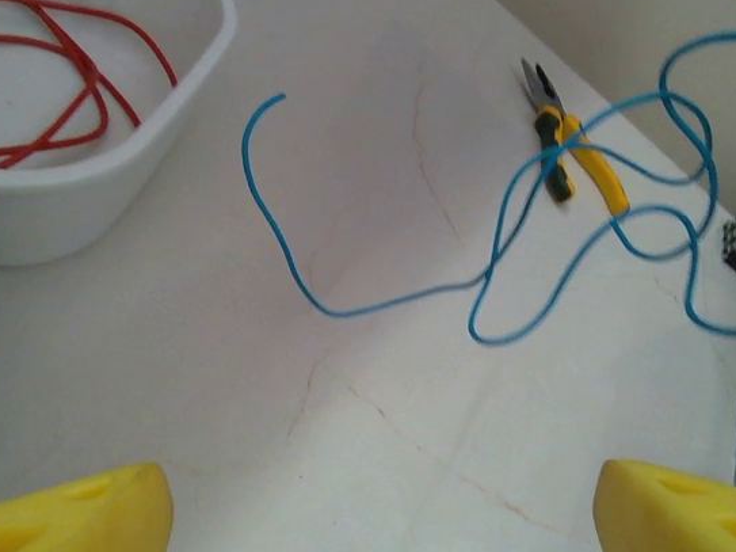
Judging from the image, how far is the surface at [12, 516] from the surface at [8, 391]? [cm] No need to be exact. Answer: 12 cm.
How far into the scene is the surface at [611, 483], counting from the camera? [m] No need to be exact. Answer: 0.09 m.
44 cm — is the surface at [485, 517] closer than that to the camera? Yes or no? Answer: Yes.
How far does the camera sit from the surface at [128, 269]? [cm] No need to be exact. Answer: 22 cm.
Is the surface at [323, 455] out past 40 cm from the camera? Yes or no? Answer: No.
